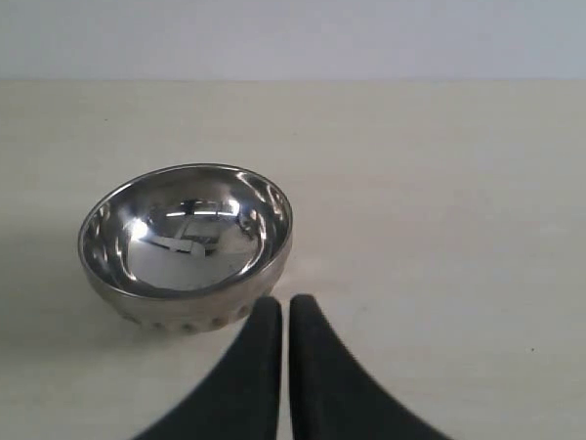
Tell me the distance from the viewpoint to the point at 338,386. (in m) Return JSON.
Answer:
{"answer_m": 0.078}
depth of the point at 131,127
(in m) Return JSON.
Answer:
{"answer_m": 0.556}
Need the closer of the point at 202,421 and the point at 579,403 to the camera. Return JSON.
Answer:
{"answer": "point at 202,421"}
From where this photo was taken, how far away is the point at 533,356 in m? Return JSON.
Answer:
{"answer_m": 0.315}
